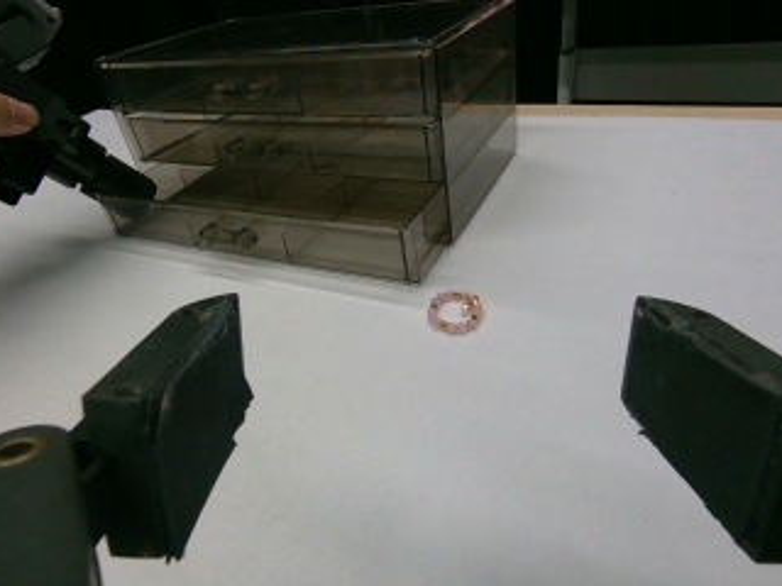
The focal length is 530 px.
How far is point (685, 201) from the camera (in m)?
0.30
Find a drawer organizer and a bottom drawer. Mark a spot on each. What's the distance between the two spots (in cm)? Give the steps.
Drawer organizer: at (318, 123), depth ≈ 28.3 cm
Bottom drawer: at (360, 225), depth ≈ 25.7 cm
Offset in the image plane ≈ 6.3 cm
Depth offset = 28.3 - 25.7 = 2.6 cm
Distance = √(offset in the image plane² + depth offset²) = √(6.3² + 2.6²) = 6.8 cm
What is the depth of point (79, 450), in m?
0.06
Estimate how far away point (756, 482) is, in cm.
6.9
